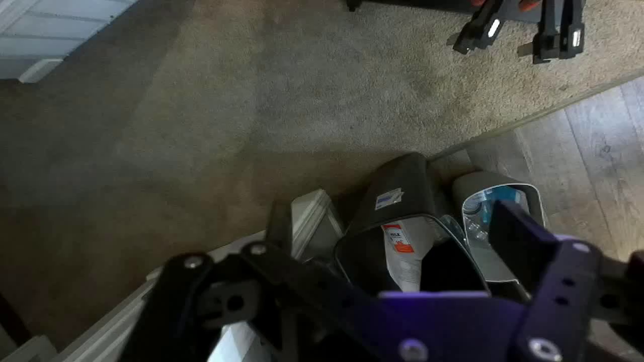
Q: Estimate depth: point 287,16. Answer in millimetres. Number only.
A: 1243
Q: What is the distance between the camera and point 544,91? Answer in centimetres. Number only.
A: 113.4
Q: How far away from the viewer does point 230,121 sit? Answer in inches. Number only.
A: 55.3
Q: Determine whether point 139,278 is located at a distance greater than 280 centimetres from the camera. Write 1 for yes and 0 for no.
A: 0
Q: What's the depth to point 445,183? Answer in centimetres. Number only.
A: 128.4
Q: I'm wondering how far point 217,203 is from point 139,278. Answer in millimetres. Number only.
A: 604
